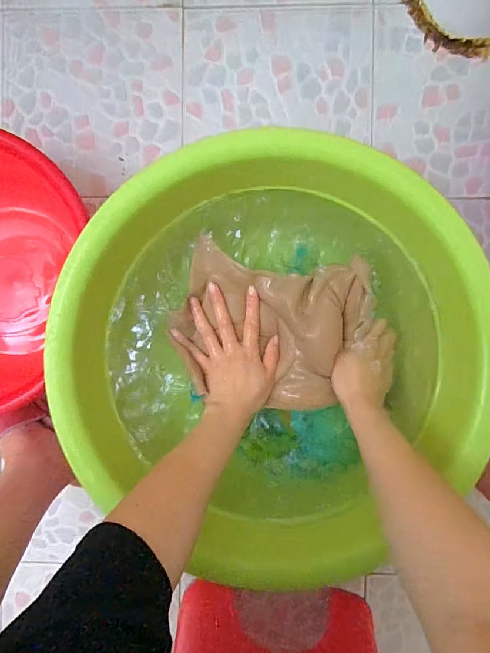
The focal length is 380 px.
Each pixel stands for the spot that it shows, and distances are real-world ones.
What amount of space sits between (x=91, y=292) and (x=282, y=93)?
432 mm

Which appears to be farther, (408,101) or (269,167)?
(408,101)

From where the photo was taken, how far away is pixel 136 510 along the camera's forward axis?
0.308 m

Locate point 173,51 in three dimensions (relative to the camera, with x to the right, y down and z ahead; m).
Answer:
(-0.111, -0.430, 0.597)

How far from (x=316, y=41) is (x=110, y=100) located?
0.334m

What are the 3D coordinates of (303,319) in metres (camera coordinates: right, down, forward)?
(0.073, -0.009, 0.476)

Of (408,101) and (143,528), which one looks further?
(408,101)

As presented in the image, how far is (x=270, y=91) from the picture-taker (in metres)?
0.598

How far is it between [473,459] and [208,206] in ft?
1.364

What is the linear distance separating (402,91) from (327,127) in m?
0.123

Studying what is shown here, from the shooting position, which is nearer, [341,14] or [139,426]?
[139,426]

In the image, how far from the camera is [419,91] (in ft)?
1.923

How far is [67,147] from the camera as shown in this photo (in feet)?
2.014

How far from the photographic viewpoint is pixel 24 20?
23.83 inches

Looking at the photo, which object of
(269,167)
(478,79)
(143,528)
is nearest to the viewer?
(143,528)

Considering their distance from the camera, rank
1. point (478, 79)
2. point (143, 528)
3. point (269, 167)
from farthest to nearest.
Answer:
point (478, 79), point (269, 167), point (143, 528)

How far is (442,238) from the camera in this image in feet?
1.374

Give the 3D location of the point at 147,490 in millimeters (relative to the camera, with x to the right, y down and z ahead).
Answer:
(-84, 140, 328)

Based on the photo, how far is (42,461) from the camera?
50.0 cm

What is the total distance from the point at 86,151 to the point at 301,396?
0.508 meters

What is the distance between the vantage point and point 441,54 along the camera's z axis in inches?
22.70

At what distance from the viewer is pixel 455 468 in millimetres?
423

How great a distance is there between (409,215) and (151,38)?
495 mm
